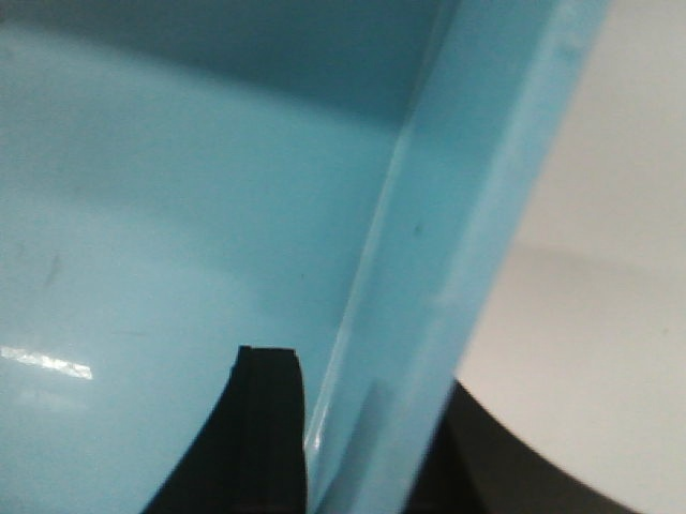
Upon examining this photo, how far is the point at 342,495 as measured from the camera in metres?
0.09

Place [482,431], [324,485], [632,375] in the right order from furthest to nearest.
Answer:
[632,375], [324,485], [482,431]

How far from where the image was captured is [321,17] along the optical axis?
0.16 metres

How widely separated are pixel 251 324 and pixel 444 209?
0.09m

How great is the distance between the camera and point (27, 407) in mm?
182

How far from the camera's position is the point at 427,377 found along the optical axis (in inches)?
3.42

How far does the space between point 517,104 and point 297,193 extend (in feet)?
0.33

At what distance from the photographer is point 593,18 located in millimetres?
169

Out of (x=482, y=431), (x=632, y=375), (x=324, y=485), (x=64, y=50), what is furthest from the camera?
(x=632, y=375)

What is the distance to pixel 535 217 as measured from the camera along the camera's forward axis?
0.20 metres

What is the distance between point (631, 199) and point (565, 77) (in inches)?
2.32

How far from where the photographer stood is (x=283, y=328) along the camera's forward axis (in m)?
0.18

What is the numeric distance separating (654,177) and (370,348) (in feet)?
0.41

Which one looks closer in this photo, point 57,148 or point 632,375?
point 57,148

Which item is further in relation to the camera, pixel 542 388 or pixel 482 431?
pixel 542 388

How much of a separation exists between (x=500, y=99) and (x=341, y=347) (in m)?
0.11

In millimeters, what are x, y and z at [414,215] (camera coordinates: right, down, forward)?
(18, -6, 135)

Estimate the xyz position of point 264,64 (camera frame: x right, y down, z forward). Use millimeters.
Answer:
(-24, -53, 162)

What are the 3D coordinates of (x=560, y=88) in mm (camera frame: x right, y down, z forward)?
(67, -47, 164)

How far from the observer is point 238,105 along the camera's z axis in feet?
0.54

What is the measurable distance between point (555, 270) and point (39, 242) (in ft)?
0.59

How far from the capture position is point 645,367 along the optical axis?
21.9cm
